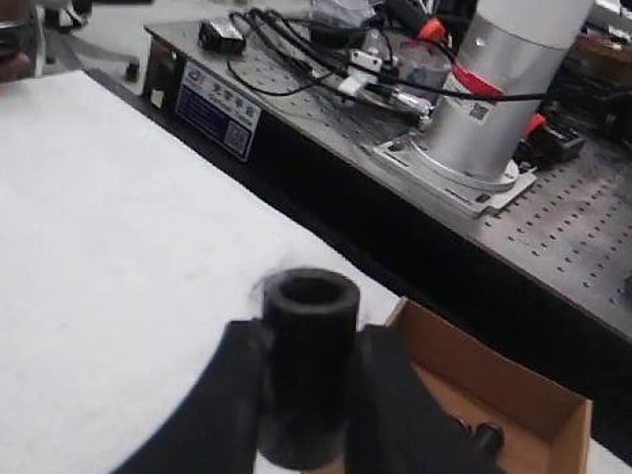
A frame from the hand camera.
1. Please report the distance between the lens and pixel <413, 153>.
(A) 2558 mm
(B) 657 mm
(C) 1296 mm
(B) 657 mm
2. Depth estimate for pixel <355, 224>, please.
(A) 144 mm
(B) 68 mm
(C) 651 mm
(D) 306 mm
(C) 651 mm
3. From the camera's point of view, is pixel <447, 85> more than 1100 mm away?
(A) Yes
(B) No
(B) No
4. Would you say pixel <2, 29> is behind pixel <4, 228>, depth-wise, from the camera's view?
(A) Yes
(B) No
(A) Yes
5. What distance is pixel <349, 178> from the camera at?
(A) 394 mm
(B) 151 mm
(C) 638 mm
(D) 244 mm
(C) 638 mm
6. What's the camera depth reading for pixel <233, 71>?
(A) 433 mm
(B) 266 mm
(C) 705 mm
(C) 705 mm
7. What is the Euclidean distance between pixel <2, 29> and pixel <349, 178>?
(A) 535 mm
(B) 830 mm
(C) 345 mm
(C) 345 mm
